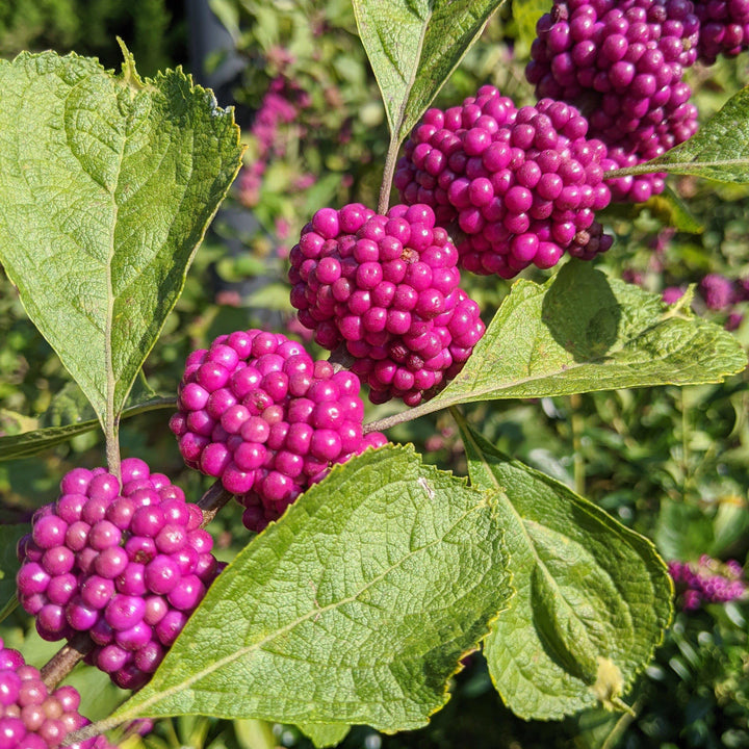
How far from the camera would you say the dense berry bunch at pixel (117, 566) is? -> 16.1 centimetres
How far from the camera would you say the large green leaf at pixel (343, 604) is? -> 16.2 centimetres
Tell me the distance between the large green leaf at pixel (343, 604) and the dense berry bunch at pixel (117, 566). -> 3.4 centimetres
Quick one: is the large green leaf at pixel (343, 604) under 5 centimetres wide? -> Yes
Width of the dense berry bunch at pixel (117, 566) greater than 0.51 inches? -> Yes
